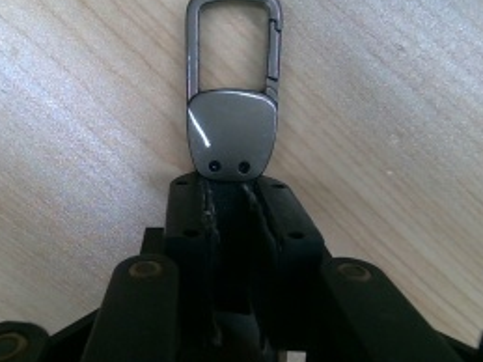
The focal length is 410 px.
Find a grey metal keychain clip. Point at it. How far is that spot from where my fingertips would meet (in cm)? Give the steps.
Where the fingertips would meet: pixel (225, 217), depth ≈ 11.2 cm
Grey metal keychain clip: pixel (230, 124), depth ≈ 8.2 cm
Ahead = object depth - fingertip depth = 8.2 - 11.2 = -3.0 cm
Right of the fingertips ≈ -0.1 cm
Down from the fingertips ≈ -2.1 cm
Total distance = √(ahead² + right² + down²) = √((-3.0)² + (-0.1)² + (-2.1)²) = 3.7 cm
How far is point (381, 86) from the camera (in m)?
0.10
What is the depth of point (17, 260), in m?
0.11
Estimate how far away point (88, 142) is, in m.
0.10
